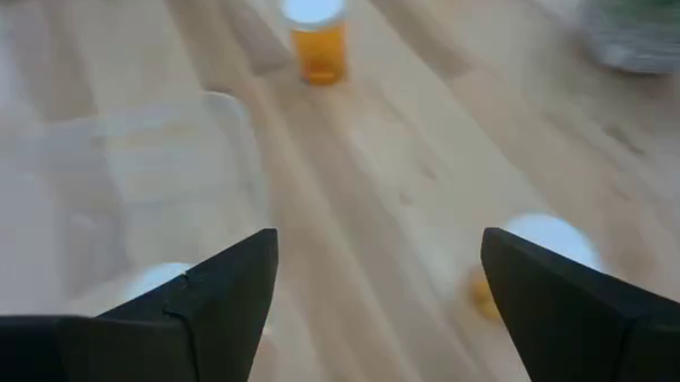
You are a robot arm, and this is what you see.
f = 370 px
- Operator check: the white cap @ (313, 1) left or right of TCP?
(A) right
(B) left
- (B)
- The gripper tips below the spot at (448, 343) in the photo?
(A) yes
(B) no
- (B)
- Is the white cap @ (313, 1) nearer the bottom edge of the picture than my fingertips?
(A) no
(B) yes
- (A)
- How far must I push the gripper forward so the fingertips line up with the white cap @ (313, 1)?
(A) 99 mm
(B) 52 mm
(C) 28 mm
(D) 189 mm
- (D)
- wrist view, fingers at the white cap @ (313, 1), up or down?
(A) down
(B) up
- (B)
